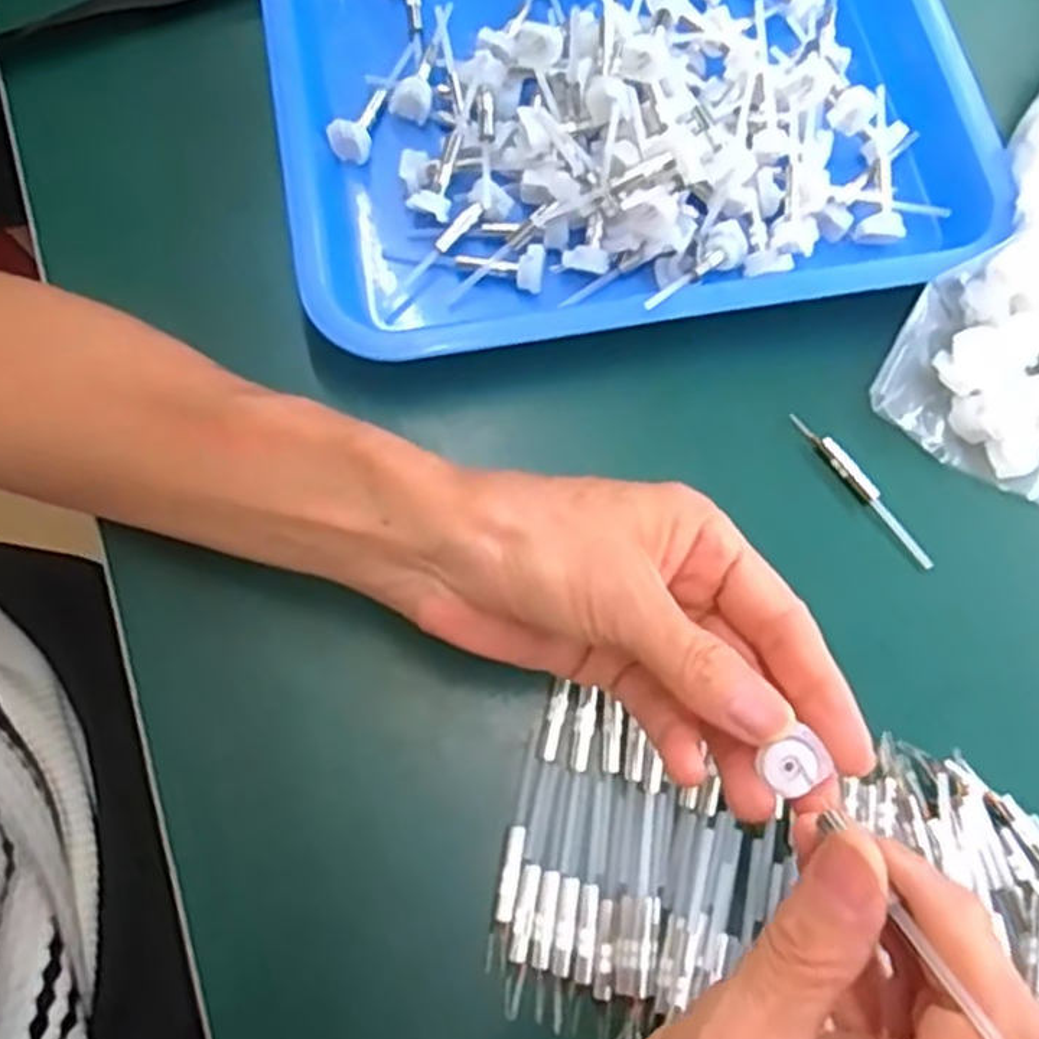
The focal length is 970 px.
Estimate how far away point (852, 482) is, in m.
0.36
